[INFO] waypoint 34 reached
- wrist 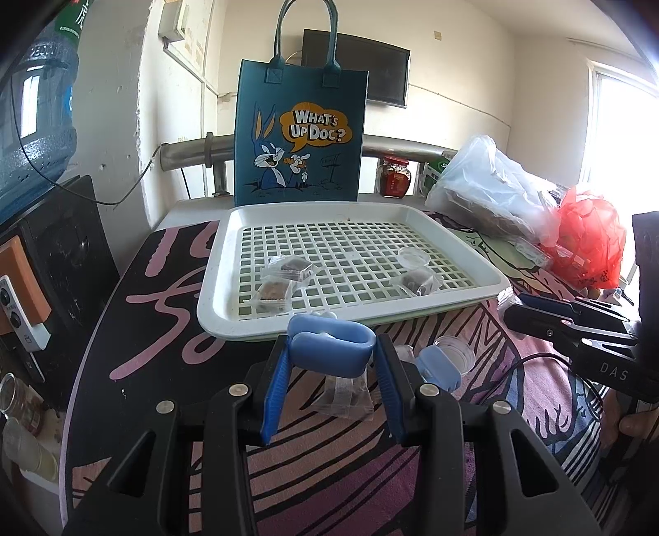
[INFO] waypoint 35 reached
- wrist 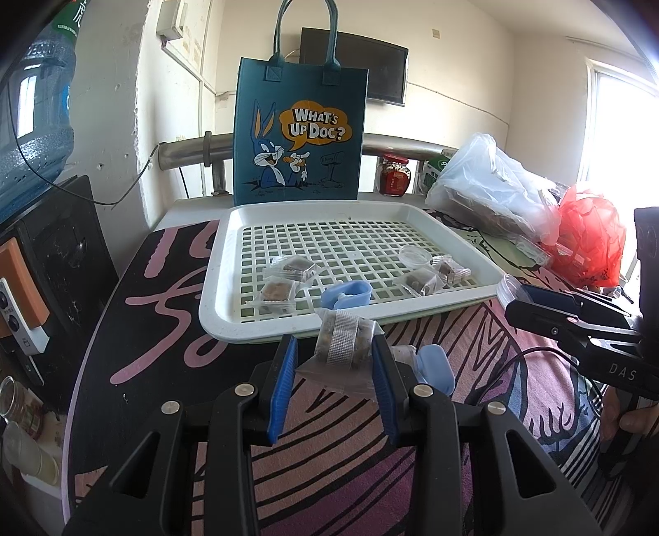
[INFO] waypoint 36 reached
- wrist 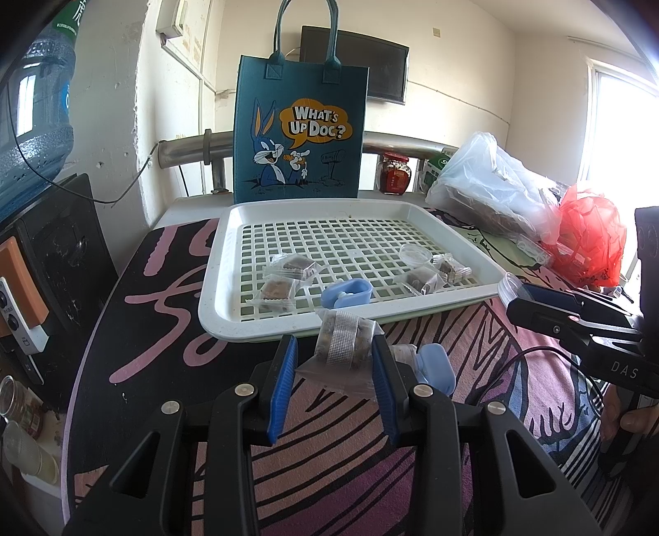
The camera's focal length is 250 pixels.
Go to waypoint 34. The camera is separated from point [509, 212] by 423 mm.
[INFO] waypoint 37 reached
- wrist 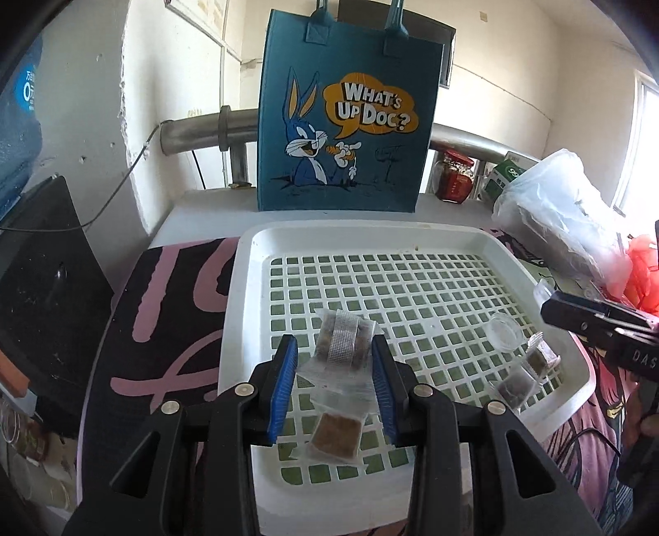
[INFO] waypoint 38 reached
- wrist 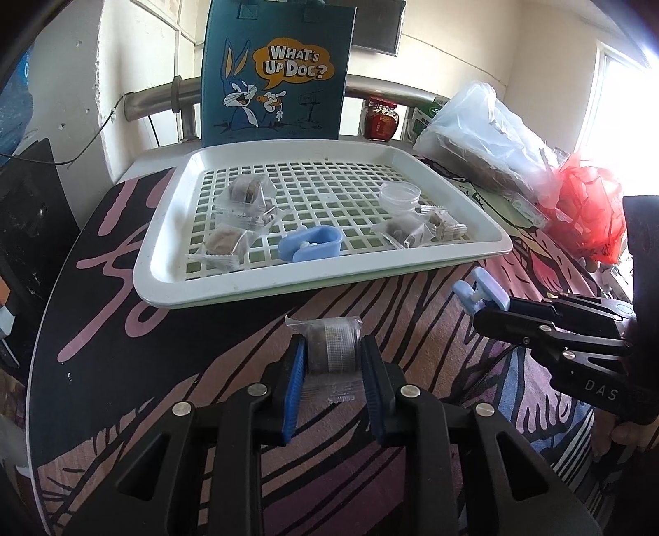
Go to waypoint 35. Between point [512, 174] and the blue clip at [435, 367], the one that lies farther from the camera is point [512, 174].
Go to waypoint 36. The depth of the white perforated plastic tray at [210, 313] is 164 mm.
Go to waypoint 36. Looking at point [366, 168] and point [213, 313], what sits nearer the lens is point [213, 313].
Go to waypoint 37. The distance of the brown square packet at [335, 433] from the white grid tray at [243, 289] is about 117 mm.
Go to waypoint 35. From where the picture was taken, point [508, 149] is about 1850 mm away.
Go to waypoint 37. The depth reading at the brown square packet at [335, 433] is 118 mm.
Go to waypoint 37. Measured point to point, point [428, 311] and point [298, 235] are 145 mm apart.
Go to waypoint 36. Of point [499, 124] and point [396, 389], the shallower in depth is point [396, 389].
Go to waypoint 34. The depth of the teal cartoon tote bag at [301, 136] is 438 mm.
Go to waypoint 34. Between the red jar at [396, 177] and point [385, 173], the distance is 28 mm.
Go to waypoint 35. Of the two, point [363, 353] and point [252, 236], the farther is point [252, 236].
